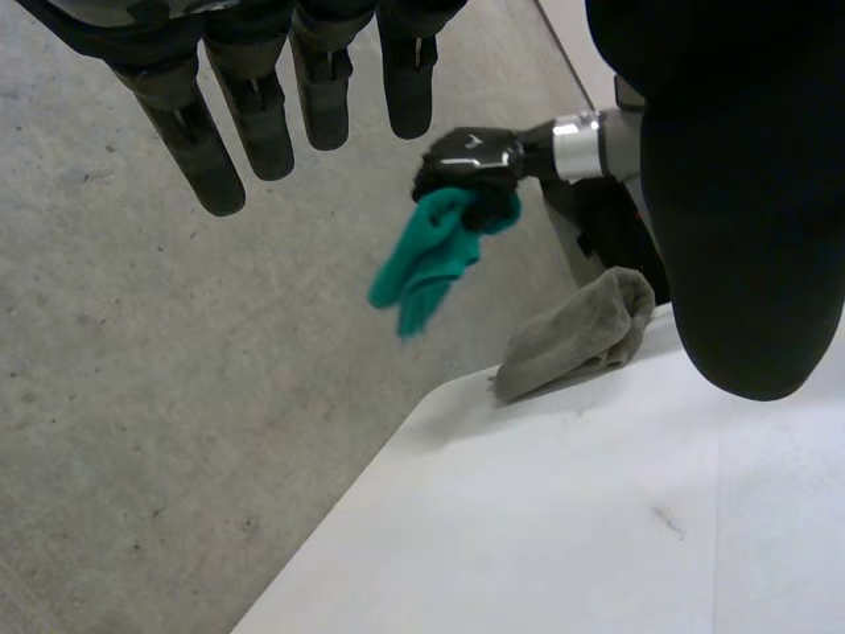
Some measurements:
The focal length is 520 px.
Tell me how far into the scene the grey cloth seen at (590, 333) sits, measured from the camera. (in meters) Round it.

0.62 meters.

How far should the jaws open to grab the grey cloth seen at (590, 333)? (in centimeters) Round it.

9 centimeters.

